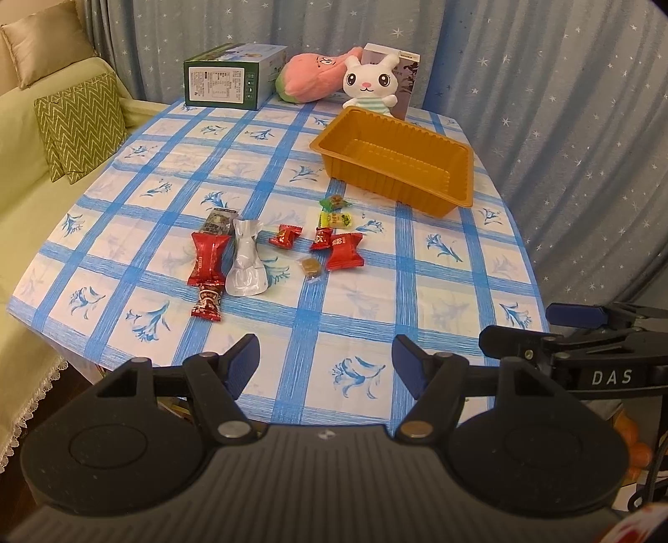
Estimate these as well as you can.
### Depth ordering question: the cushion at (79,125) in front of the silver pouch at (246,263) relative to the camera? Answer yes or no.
No

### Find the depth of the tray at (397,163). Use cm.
58.8cm

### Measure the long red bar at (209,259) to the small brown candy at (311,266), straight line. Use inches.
4.9in

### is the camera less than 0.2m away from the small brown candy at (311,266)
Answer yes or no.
No

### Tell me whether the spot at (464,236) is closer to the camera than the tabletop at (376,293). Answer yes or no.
No

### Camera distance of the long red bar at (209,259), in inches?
13.7in

